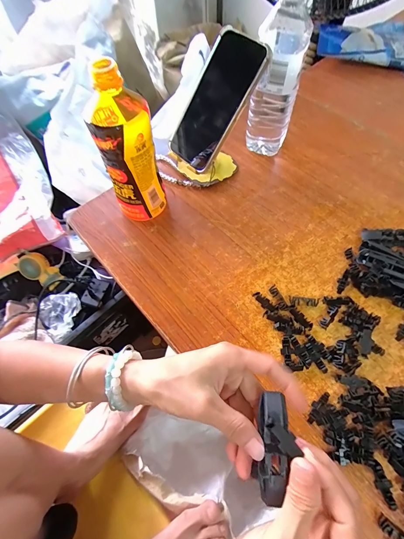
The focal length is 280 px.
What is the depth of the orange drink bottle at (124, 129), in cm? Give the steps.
Opposite edges: (93, 60), (158, 216)
True size ~ 21.5 cm
Size in the image = sqrt((158 - 93)**2 + (216 - 60)**2) = 169 px
Distance = focal length * true size / size in the image = 280 * 21.5 / 169 = 35.6 cm
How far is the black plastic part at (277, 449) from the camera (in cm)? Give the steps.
Opposite edges: (283, 394), (271, 507)
True size ~ 8.1 cm
Size in the image = sqrt((283 - 271)**2 + (507 - 394)**2) = 114 px
Distance = focal length * true size / size in the image = 280 * 8.1 / 114 = 19.9 cm
